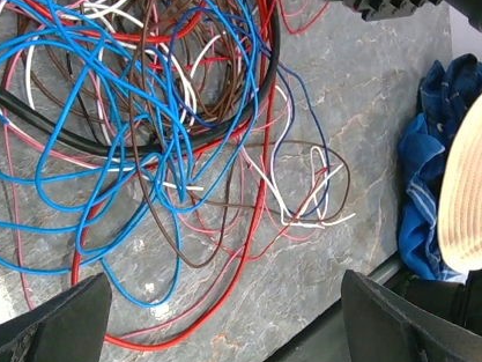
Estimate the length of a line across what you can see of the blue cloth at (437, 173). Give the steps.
Actual span ≈ 25.9 cm
Edges: (409, 266), (474, 56)
Span in the image = √((474 − 409)² + (266 − 56)²) = 220 px
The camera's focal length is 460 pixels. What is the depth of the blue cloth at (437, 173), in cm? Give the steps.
Depth = focal length × actual span ÷ span in the image = 460 × 25.9 ÷ 220 = 54.2 cm
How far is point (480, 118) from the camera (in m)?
0.50
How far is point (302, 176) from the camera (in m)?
0.37
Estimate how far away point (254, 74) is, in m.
0.29
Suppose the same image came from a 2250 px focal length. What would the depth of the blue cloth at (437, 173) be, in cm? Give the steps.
Depth = focal length × actual span ÷ span in the image = 2250 × 25.9 ÷ 220 = 264.9 cm
